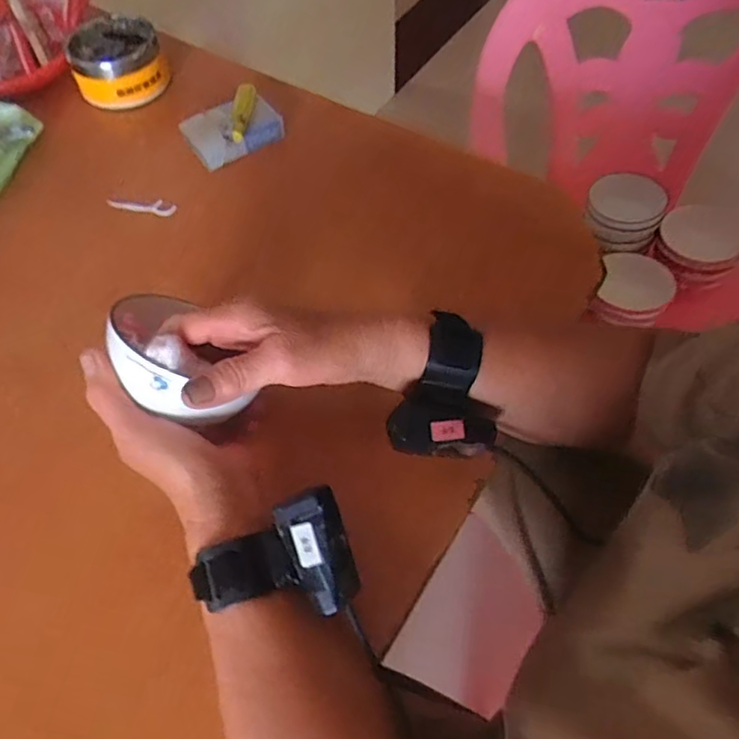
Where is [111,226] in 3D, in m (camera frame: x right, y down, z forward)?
(-0.257, -0.143, 0.587)

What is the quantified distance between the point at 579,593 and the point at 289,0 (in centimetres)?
162.1

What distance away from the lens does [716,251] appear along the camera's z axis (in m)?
0.89

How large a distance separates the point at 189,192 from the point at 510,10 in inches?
23.17

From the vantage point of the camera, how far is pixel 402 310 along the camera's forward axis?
0.54 metres

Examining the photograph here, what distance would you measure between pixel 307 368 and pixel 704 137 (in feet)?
3.00

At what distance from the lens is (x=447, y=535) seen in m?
0.43

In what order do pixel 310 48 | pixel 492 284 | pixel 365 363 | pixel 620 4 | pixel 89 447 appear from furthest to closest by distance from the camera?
pixel 310 48, pixel 620 4, pixel 492 284, pixel 89 447, pixel 365 363

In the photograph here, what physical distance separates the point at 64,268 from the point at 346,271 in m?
0.27

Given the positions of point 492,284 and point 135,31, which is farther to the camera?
point 135,31

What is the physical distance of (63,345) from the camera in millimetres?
513

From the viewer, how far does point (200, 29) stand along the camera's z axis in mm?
1624

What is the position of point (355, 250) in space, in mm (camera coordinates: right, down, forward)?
(-13, -115, 569)

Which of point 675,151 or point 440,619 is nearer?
point 675,151

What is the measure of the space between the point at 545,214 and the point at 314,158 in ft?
0.79

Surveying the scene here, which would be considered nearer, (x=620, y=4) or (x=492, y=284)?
(x=492, y=284)

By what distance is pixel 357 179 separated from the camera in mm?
604

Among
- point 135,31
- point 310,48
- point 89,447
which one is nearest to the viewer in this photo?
point 89,447

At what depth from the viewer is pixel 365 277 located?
1.827ft

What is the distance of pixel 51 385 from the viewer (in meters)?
0.49

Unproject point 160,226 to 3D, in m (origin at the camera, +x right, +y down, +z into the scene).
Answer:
(-0.209, -0.143, 0.586)

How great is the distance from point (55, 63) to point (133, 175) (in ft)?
0.54

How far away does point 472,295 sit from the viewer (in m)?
0.52
